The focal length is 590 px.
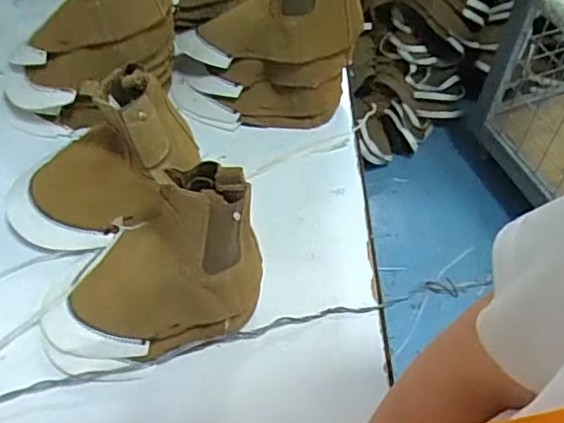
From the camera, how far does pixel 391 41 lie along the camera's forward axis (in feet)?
6.362

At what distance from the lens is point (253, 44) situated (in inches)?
31.99

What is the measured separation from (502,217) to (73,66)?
1423 mm

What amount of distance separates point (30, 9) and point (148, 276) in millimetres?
673

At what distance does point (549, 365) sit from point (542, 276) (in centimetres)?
4.2

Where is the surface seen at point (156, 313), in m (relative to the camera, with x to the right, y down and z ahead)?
(-0.137, 0.111, 0.647)

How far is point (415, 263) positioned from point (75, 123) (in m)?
1.088

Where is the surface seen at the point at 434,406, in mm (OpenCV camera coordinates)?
(103, 132, 401)

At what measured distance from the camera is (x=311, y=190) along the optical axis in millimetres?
795

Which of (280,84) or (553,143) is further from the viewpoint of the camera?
(553,143)

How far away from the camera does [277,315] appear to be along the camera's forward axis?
2.200 ft

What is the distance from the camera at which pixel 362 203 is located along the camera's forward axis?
775mm

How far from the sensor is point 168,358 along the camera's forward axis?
0.645 meters

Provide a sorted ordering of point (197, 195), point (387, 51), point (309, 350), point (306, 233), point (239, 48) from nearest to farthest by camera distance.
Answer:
point (197, 195), point (309, 350), point (306, 233), point (239, 48), point (387, 51)

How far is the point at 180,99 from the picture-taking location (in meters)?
0.899

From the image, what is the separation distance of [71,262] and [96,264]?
0.062 m

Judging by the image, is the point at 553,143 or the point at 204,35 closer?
the point at 204,35

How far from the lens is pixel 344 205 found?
779mm

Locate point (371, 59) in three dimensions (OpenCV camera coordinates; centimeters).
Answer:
(29.3, -49.4, 193.2)

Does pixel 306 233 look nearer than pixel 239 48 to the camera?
Yes

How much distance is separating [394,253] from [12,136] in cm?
110.9

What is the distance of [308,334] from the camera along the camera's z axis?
0.674 m

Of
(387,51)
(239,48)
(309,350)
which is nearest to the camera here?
(309,350)
